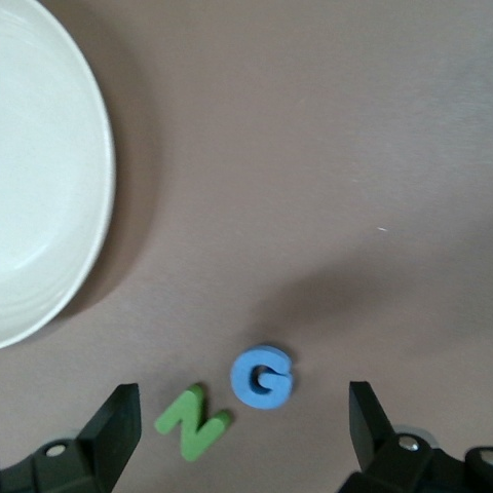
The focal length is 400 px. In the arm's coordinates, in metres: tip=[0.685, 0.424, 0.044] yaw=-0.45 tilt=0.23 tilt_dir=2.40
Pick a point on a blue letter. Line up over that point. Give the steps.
Blue letter: at (261, 376)
Where the gripper would land: (264, 362)
Gap right in the image ≈ -0.002 m
Gap up in the image ≈ -0.007 m
Image right, in the arm's axes = (cos(yaw), sin(yaw)) = (cos(-0.45), sin(-0.45)) = (0.900, -0.435)
Image up, in the arm's axes = (-sin(yaw), cos(yaw)) = (0.435, 0.900)
Move = gap right · image right + gap up · image up = -0.002 · (0.900, -0.435) + (-0.007) · (0.435, 0.900) = (-0.005, -0.005) m
Goal = tip + move = (0.685, 0.424) + (-0.005, -0.005) = (0.680, 0.419) m
Length of the move = √((-0.005)² + (-0.005)²) = 0.007 m
Already lined up (within 0.02 m)? 0.007 < 0.02, so yes
